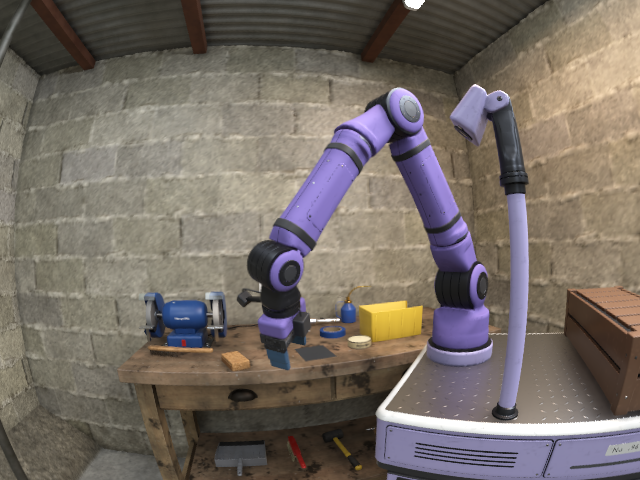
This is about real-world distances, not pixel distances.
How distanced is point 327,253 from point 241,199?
531mm

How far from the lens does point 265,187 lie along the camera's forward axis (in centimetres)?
150.6

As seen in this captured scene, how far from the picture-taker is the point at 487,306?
5.444 ft

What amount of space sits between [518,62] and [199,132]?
72.61 inches

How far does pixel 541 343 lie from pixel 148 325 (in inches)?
54.14

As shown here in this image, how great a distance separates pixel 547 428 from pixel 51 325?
2166 millimetres

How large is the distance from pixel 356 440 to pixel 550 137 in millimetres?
1850

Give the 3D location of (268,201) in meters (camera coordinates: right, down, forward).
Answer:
(-0.266, -0.199, 1.508)

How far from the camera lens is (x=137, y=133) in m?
1.36

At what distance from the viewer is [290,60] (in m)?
1.56

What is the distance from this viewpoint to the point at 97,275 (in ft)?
4.24

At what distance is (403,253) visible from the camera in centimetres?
166.8

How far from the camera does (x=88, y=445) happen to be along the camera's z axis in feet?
3.69

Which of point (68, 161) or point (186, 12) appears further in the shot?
point (68, 161)

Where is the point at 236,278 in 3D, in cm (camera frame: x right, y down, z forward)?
(-42.5, 19.6, 146.2)

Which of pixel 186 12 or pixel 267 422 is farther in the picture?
pixel 267 422

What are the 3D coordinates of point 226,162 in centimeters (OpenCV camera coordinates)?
(-49.0, -40.6, 146.8)

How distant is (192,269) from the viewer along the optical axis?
141.4cm

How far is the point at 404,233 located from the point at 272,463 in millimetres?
1422

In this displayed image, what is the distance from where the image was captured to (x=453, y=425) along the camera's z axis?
408 millimetres

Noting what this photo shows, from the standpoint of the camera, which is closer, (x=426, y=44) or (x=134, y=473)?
(x=134, y=473)
